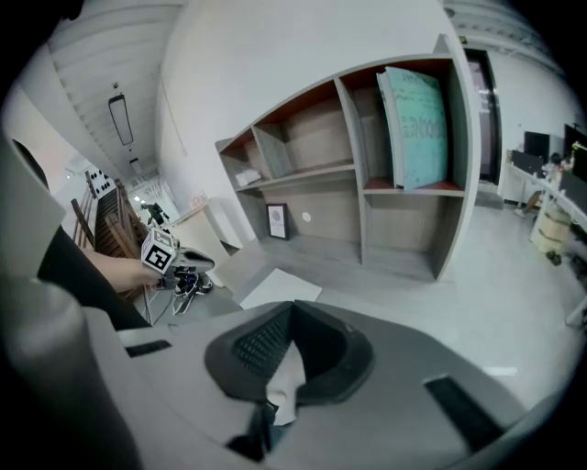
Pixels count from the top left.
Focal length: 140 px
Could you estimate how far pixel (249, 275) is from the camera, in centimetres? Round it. Estimated at 60 cm.
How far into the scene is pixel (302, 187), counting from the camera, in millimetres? 586 mm from the camera.
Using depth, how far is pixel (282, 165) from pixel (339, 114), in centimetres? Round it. Around 28 cm, point to point.
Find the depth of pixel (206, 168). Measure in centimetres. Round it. 102 cm from the camera.
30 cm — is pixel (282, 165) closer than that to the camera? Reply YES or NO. NO
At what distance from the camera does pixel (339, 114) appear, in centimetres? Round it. Roughly 33 cm.
